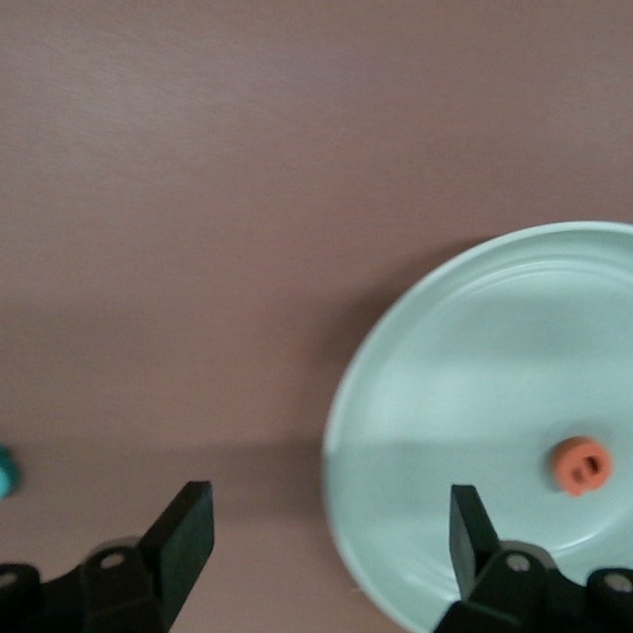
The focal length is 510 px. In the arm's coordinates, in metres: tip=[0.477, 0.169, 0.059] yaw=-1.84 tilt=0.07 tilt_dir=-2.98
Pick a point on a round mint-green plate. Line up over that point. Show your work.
Round mint-green plate: pixel (609, 332)
Going straight down, the gripper lands at: (337, 449)
Gap right in the image ≈ 0.117 m
Gap up in the image ≈ 0.041 m
Image right, in the arm's axes = (cos(yaw), sin(yaw)) = (cos(-1.84), sin(-1.84)) = (-0.266, -0.964)
Image up, in the arm's axes = (-sin(yaw), cos(yaw)) = (0.964, -0.266)
Move = gap right × image right + gap up × image up = 0.117 × (-0.266, -0.964) + 0.041 × (0.964, -0.266) = (0.008, -0.124) m
Target = tip + move = (0.477, 0.169) + (0.008, -0.124) = (0.485, 0.045) m
Length of the move = √(0.008² + (-0.124)²) = 0.124 m
Already lined up (within 0.02 m)? 0.124 ≥ 0.02, so no
